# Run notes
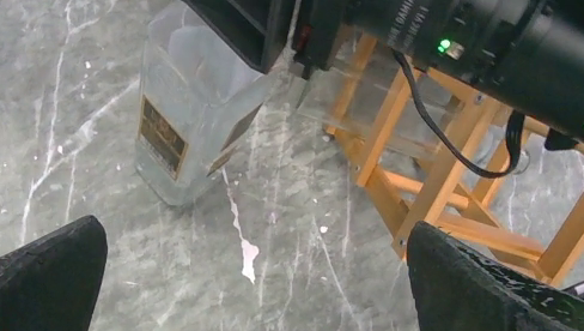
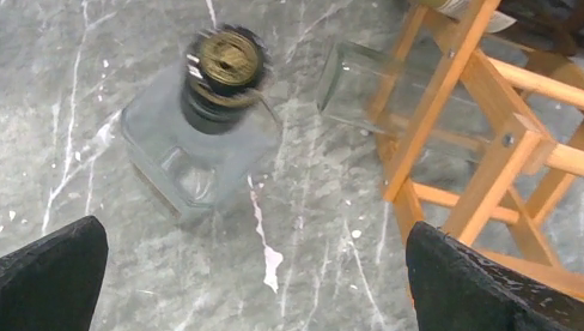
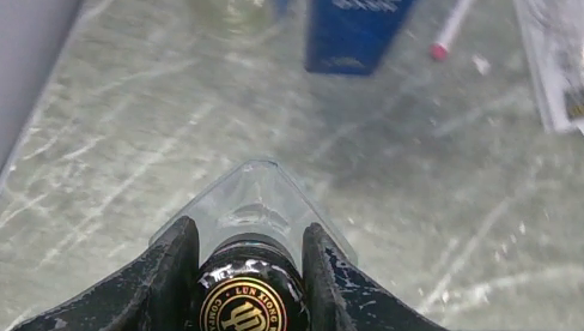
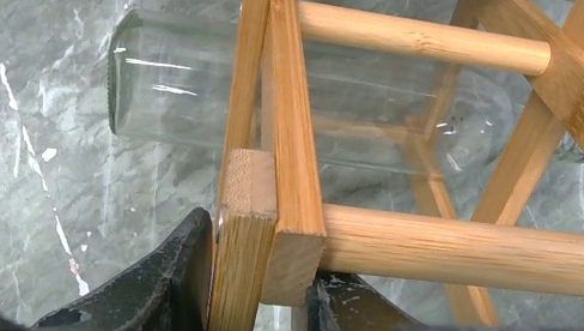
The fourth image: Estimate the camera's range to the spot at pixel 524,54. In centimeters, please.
Roughly 19 cm.
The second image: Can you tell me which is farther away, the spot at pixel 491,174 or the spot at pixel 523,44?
The spot at pixel 523,44.
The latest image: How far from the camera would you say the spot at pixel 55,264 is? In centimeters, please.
Roughly 30 cm.
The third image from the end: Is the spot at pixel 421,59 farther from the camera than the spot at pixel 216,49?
Yep.
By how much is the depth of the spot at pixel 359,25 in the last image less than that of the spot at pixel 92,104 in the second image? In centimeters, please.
25 cm.
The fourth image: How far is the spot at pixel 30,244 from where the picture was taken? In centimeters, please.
Roughly 30 cm.
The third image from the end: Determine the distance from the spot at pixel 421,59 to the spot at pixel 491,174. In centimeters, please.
Roughly 27 cm.
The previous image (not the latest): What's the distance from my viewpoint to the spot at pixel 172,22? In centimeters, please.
Roughly 43 cm.
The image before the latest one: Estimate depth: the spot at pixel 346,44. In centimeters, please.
Roughly 34 cm.
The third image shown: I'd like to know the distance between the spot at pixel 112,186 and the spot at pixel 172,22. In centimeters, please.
Roughly 15 cm.
